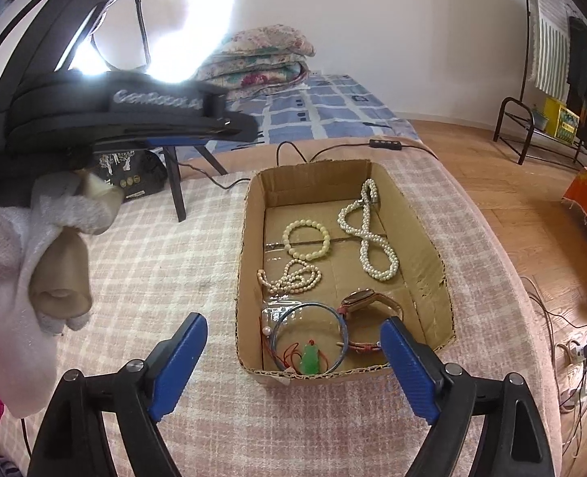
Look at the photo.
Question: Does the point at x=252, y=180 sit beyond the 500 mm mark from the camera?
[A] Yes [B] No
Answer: [B]

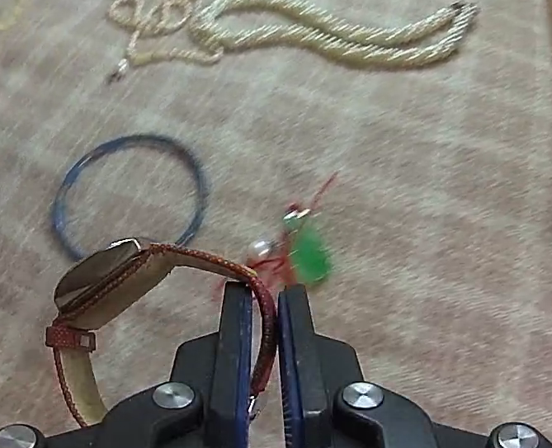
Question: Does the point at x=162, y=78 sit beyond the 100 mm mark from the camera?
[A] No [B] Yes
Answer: [B]

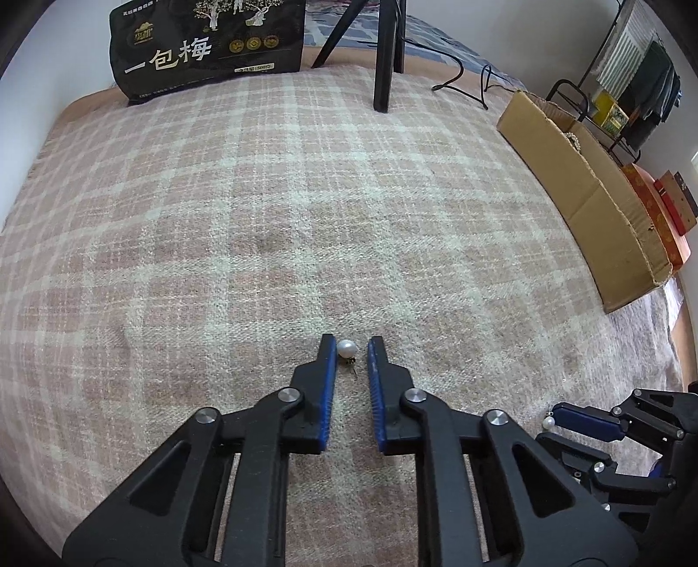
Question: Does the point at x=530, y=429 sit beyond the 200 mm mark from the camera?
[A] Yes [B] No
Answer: [B]

